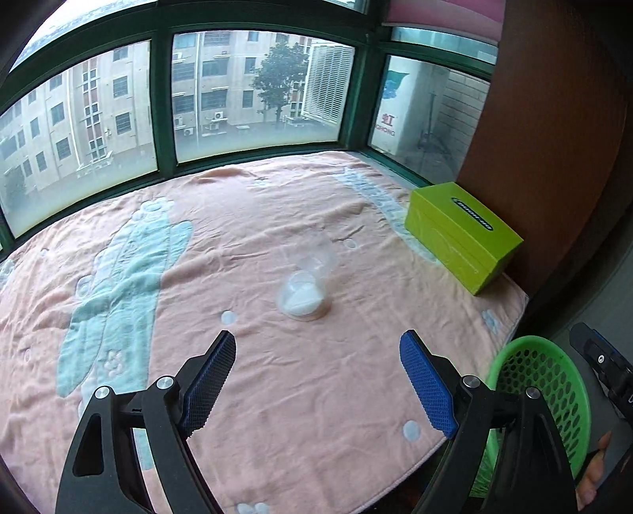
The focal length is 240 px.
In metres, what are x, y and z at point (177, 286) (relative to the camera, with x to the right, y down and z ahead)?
(-0.193, 0.024, 0.301)

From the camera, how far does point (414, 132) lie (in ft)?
2.90

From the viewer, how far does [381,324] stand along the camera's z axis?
30.2cm

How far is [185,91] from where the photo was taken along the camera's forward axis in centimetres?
41.9

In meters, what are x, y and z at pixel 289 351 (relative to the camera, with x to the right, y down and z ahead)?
(-0.030, 0.093, 0.263)

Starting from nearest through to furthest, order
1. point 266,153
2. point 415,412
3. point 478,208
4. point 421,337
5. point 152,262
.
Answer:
1. point 415,412
2. point 421,337
3. point 152,262
4. point 478,208
5. point 266,153

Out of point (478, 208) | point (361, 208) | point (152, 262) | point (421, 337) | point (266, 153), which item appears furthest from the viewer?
point (266, 153)

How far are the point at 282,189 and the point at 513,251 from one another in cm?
49.0

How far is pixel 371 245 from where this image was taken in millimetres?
415

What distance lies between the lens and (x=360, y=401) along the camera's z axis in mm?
229

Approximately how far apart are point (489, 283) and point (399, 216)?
239 millimetres

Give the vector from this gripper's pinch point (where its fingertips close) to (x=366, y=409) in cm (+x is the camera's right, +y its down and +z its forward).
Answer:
(5.4, 11.3, 9.1)

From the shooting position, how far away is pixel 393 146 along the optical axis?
0.94 meters

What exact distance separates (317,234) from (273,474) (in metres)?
0.36

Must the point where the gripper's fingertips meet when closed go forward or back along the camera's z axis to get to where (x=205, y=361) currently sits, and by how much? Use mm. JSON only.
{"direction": "back", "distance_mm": 46}

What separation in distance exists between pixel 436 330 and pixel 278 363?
0.21 meters

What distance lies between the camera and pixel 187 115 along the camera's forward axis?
1.544 feet

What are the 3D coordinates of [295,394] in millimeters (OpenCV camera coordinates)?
(-21, 129, 228)

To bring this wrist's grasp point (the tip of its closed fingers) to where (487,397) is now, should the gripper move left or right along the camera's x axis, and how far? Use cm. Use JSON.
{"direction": "right", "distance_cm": 6.0}

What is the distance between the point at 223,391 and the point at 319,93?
0.81 m

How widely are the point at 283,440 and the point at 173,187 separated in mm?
558

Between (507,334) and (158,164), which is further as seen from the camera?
(158,164)

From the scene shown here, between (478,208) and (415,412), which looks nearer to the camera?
(415,412)

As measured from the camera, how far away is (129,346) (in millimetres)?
227

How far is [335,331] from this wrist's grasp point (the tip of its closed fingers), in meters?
0.17

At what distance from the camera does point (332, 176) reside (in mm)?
604

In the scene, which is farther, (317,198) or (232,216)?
(317,198)
